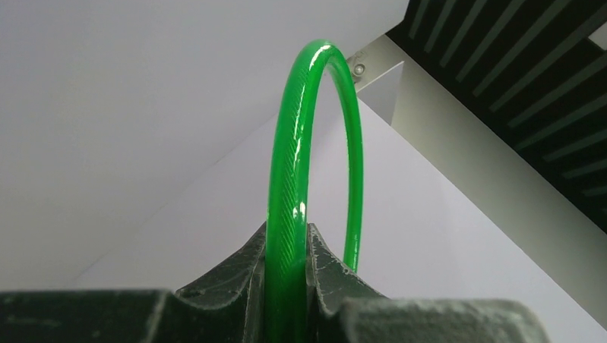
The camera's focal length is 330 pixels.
Taking depth into account, the spot at pixel <93, 108> and the spot at pixel <365, 278> are 61.1 centimetres apart.
As far as I can tell, the spot at pixel <43, 146> is 48.8 centimetres from the camera.
The image puts the spot at pixel <365, 278> at a depth of 72.4 centimetres.
